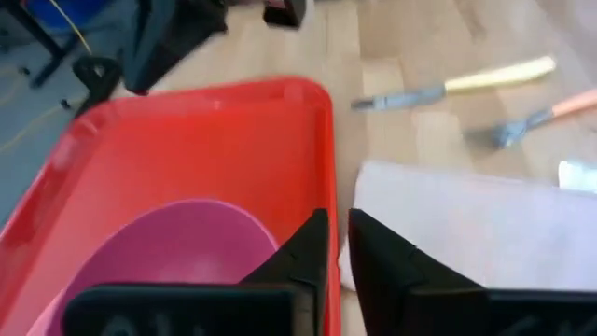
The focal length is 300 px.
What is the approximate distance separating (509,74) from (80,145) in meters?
0.522

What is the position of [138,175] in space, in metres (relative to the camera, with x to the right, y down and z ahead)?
(-0.191, 0.005, 0.352)

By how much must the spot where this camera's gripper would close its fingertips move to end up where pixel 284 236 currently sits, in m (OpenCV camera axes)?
(-0.026, 0.041, 0.165)

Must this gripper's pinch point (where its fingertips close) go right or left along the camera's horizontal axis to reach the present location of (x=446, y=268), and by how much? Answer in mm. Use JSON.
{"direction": "right", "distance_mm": 20}

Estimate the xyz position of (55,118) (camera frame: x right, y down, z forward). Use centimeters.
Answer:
(-150.9, -32.3, 183.5)

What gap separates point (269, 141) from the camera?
34.4cm

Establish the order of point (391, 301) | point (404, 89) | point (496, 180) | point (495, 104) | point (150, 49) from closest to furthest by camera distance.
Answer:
point (391, 301) < point (150, 49) < point (496, 180) < point (495, 104) < point (404, 89)

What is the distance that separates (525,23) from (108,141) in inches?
21.88

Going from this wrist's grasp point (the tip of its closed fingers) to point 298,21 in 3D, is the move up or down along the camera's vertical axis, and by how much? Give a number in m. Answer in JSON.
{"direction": "up", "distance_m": 0.132}

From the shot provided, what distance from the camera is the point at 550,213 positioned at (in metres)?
0.243

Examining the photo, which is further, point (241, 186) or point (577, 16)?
point (577, 16)

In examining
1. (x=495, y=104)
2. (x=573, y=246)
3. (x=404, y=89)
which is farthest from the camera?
(x=404, y=89)

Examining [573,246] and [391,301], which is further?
[573,246]

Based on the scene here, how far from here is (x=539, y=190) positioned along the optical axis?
25.6cm

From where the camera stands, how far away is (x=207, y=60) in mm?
466

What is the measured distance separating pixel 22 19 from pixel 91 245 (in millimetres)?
2680

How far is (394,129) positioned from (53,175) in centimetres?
40.5

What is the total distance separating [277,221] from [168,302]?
0.830 ft

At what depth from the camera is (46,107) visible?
1910mm

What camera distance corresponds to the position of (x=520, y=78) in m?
0.321

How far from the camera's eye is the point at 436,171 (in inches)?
11.22

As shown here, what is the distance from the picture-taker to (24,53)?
93.49 inches

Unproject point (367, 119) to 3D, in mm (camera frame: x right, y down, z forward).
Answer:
(74, -58, 338)

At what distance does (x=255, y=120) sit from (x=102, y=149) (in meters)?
0.206

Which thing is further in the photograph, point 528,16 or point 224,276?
point 528,16

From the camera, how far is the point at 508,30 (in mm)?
375

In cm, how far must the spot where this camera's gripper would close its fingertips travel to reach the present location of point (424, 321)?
6.3
